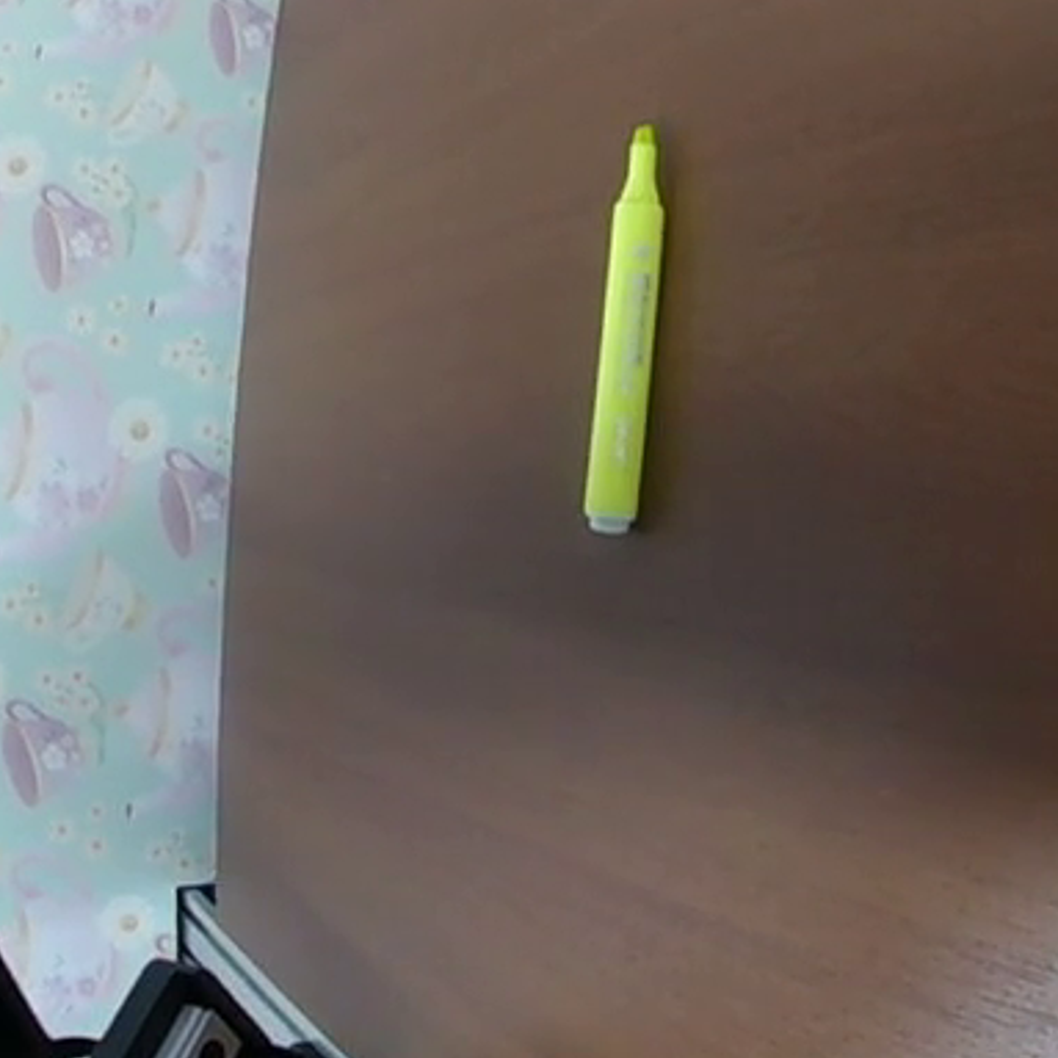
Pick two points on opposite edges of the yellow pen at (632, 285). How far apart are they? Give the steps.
True size ≈ 12.5 cm
Endpoints: (608, 534), (648, 127)
Apparent size = √((648 - 608)² + (534 - 127)²) = 409 px
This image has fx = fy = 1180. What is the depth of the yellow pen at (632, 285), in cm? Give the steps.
Distance from the camera = focal length · true size / apparent size = 1180 · 12.5 / 409 = 36.1 cm
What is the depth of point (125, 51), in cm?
66.3
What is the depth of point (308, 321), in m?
0.582
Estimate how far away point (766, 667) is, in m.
0.301
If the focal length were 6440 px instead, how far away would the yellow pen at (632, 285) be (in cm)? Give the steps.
Distance from the camera = focal length · true size / apparent size = 6440 · 12.5 / 409 = 196.8 cm
